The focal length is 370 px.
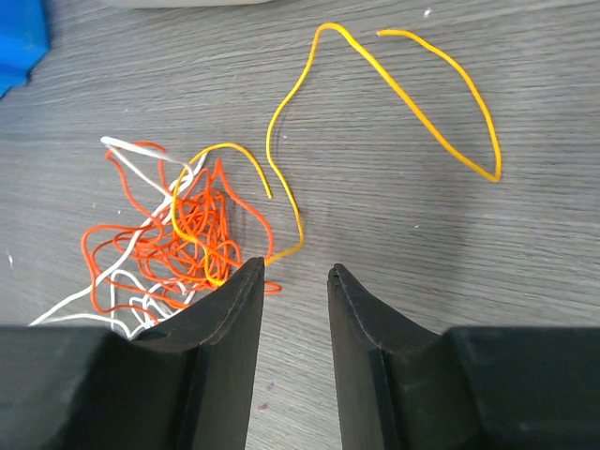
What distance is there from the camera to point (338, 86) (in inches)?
7.41

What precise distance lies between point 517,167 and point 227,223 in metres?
0.157

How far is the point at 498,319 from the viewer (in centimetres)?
15.7

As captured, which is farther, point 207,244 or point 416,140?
point 207,244

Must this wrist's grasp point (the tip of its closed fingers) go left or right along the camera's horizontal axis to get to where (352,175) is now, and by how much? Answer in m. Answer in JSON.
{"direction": "right", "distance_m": 0.029}

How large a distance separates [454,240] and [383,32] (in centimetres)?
10.4

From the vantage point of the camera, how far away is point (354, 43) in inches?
7.00

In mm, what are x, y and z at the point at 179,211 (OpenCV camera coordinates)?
(-79, -9, 238)

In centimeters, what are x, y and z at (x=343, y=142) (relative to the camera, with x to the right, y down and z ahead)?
(2.2, -4.2, 18.9)

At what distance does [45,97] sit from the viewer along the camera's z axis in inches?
13.10

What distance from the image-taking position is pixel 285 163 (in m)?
0.207

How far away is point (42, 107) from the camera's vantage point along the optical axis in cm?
33.5

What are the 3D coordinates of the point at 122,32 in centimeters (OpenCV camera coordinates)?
(-13.5, -14.4, 27.3)

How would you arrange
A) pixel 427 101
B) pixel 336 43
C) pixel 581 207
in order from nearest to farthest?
1. pixel 581 207
2. pixel 427 101
3. pixel 336 43

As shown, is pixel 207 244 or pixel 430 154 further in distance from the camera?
pixel 207 244

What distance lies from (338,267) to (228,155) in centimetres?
12.4

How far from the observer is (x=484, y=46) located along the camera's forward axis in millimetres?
154

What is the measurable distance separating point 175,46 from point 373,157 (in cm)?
16.2

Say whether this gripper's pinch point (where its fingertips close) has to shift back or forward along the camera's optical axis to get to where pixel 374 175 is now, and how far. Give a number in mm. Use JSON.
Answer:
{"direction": "forward", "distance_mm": 32}

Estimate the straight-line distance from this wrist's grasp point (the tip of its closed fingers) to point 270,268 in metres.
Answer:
0.069

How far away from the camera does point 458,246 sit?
0.536 ft

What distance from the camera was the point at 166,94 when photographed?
0.253 meters

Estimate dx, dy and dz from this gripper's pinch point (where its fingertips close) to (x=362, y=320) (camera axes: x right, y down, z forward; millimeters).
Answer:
(17, 4, -63)

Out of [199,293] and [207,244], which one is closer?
[207,244]

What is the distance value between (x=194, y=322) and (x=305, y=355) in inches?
5.37

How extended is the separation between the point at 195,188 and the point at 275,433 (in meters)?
0.161

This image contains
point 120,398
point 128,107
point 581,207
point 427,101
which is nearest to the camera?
point 120,398
